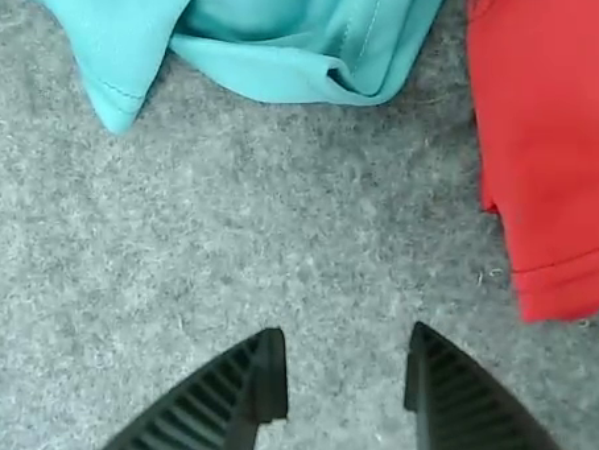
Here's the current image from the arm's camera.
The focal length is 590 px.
pixel (197, 350) observed depth: 21 centimeters
closest between pixel (33, 236) and pixel (521, 137): pixel (521, 137)
pixel (462, 13) z distance from camera: 20 centimeters
camera-to-pixel (396, 143) distance: 20 centimeters
camera-to-pixel (158, 186) distance: 21 centimeters
pixel (93, 235) distance to camera: 21 centimeters
pixel (33, 236) to pixel (158, 186) dist: 5 centimeters
